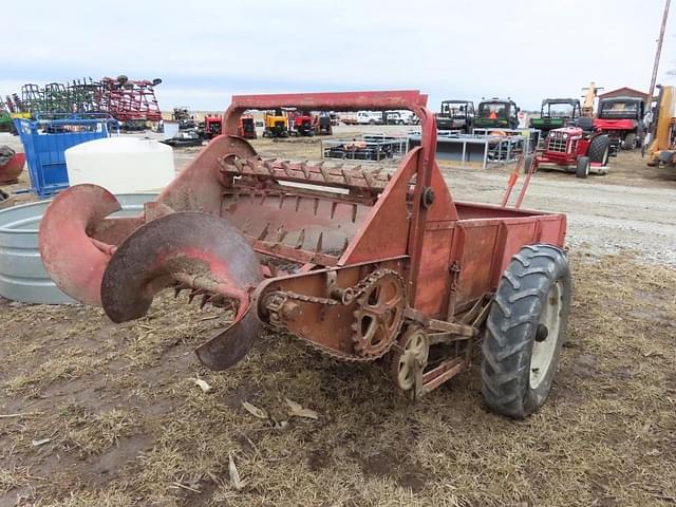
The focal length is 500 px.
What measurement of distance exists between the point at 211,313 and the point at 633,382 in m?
3.25

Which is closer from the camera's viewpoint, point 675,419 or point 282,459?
point 282,459

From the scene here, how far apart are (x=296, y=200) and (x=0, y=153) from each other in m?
11.0

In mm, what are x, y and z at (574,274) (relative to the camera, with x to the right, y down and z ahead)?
(2620, 229, 5547)

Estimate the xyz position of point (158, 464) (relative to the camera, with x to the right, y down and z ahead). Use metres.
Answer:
(-0.88, 1.03, 2.45)

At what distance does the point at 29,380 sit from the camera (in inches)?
126

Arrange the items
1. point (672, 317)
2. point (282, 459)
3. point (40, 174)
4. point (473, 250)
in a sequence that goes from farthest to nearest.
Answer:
point (40, 174) > point (672, 317) > point (473, 250) > point (282, 459)

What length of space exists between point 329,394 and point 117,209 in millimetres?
1655

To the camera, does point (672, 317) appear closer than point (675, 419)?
No

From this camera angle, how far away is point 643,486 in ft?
7.89

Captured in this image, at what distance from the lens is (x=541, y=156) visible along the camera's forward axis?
1567 centimetres

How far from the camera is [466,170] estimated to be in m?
15.7

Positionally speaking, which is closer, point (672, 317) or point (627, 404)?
point (627, 404)

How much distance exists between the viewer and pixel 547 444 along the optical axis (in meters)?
2.68

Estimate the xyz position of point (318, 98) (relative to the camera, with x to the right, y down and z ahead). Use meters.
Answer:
(-0.10, -0.82, 2.66)

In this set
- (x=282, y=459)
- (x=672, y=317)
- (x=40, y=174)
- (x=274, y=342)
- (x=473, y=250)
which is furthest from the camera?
(x=40, y=174)

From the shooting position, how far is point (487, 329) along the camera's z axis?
2.72 m

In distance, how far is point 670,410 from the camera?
3.05 m

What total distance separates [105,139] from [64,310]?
433 centimetres

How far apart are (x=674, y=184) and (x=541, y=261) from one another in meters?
13.8

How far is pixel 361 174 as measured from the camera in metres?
2.77

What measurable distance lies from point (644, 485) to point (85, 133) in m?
10.8

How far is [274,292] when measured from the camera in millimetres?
1794
